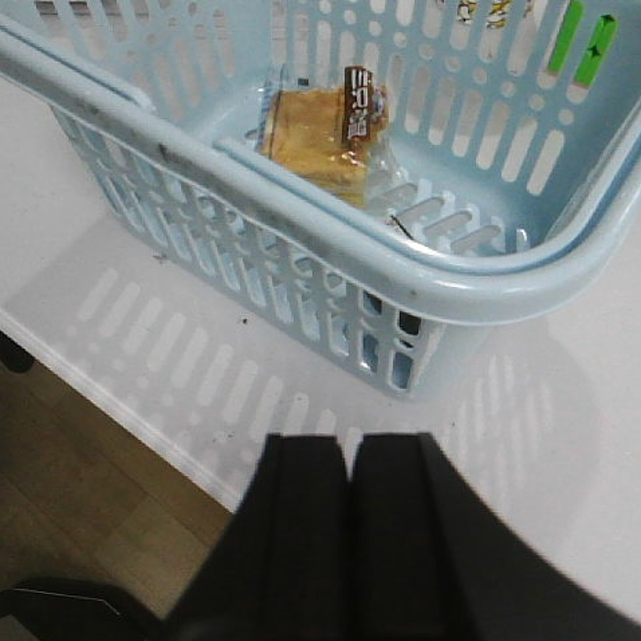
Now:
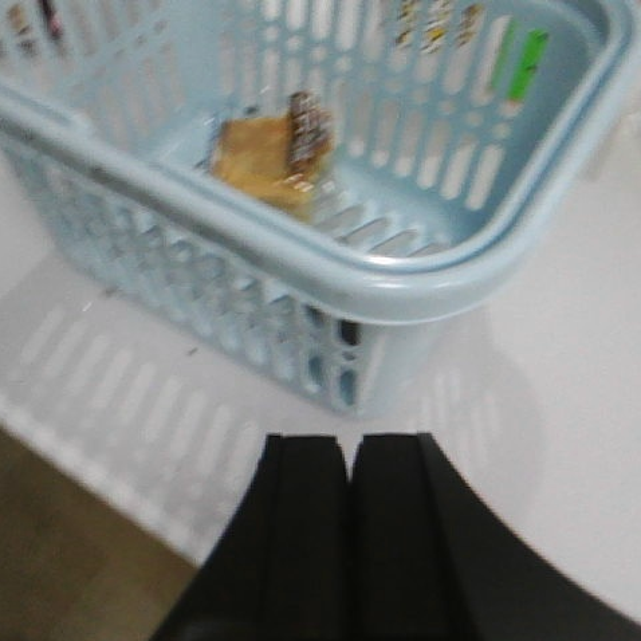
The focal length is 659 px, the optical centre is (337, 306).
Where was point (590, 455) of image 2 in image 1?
out of view
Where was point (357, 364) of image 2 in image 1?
[414, 351]
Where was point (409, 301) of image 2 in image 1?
[482, 303]
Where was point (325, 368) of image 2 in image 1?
[381, 351]
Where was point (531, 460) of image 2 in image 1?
[579, 456]
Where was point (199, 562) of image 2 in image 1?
hidden
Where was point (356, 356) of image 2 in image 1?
[413, 344]
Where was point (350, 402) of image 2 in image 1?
[404, 385]
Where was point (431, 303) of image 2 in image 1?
[504, 307]
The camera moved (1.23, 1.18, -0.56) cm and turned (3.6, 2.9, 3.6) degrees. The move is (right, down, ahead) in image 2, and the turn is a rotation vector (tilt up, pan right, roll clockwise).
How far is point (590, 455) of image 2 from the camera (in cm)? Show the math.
In image 1: out of view, so can't triangulate
Estimated depth ≈ 38.8 cm
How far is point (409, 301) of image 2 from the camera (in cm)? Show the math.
In image 1: (482, 303)
Lens distortion: small
With the camera's turn undone = (482, 303) rotated by (-3.6, -2.9, -3.6) degrees = (448, 336)
Parallax in x = 448 - 409 = 39 px
Pixels from centre = 448 - 337 = 111 px
Depth = (focal length * move right - pixels from centre * move ahead) / parallax = (659 * 1.23 - 111 * (-0.56)) / 39 = (810.57 - (-62.16)) / 39 = 872.73 / 39 = 22.4 cm
